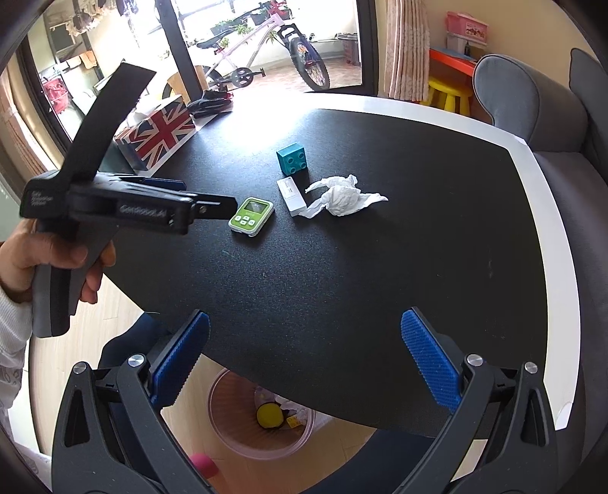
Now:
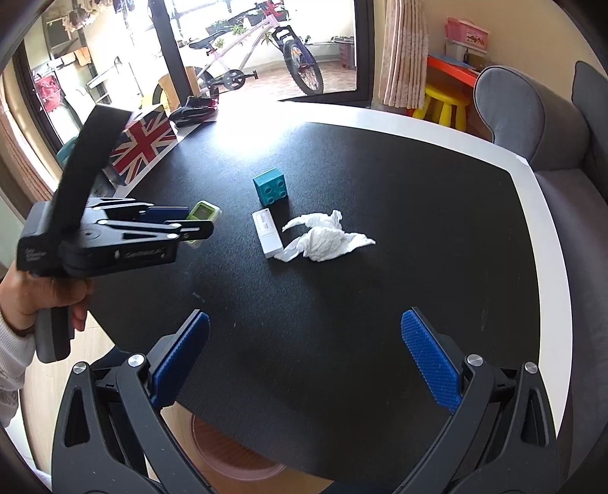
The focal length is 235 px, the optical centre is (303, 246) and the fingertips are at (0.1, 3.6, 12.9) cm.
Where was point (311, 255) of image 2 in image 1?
[333, 209]
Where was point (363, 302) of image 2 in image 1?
[380, 249]
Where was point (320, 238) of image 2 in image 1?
[340, 194]
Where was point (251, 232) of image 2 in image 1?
[276, 197]
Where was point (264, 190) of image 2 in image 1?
[287, 160]
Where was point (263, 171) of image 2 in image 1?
[284, 146]
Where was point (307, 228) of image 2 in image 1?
[328, 188]
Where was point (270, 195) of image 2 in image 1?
[292, 166]
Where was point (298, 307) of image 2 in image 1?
[322, 255]
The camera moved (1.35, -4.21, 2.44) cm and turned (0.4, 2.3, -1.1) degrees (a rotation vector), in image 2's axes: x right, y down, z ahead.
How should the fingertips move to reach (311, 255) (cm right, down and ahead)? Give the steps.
In image 1: (333, 209)
Lens distortion: small
Corrected for the turn = (333, 209) rotated by (-0.4, -2.3, 1.1) degrees = (324, 211)
Disparity in y = 211 - 255 = -44 px
Pixels from centre = 211 - 246 = -35 px
Depth = (focal length * move down - pixels from centre * move ahead) / disparity = (235 * (-4.21) - (-35) * 2.44) / (-44) = (-989.35 - (-85.4)) / (-44) = -903.95 / (-44) = 20.5 cm
Right of the camera = (x - centre x) * depth / focal length = (311 - 303) * 20.5 / 235 = 0.7 cm
Down from the camera = (y - centre y) * depth / focal length = (255 - 246) * 20.5 / 235 = 0.8 cm
From the fingertips = (right, down, depth) - fingertips = (0.7, 0.8, 20.5) - (0.1, 3.6, 12.9) = (0.6, -2.8, 7.6) cm
Is that point where the fingertips would close? no
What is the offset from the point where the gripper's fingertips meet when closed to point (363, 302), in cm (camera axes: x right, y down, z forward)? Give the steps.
In image 1: (380, 249)
Lens distortion: small
Corrected for the turn = (380, 249) rotated by (-0.4, -2.3, 1.1) degrees = (370, 252)
Disparity in y = 252 - 302 = -50 px
Pixels from centre = 252 - 246 = 6 px
Depth = (focal length * move down - pixels from centre * move ahead) / disparity = (235 * (-4.21) - 6 * 2.44) / (-50) = (-989.35 - 14.64) / (-50) = -1003.99 / (-50) = 20.1 cm
Right of the camera ~ 5.3 cm
Down from the camera ~ 5.0 cm
From the fingertips = (right, down, depth) - fingertips = (5.3, 5.0, 20.1) - (0.1, 3.6, 12.9) = (5.2, 1.4, 7.2) cm
Is that point where the fingertips would close? no
